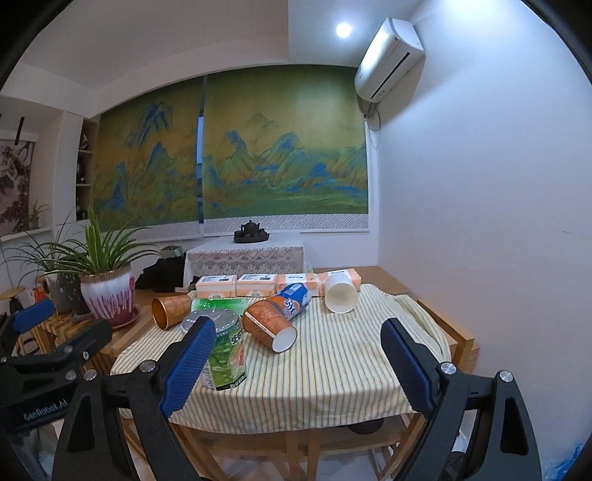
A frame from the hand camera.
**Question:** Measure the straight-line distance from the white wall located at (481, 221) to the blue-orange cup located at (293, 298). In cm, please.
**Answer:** About 84.1 cm

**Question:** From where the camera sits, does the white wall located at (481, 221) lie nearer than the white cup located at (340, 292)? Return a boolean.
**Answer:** False

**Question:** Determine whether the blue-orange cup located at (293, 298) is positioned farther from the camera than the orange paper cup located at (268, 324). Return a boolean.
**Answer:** True

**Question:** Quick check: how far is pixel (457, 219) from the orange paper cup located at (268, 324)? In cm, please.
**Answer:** About 100.6 cm

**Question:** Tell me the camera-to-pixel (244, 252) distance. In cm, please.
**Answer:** About 129.1 cm

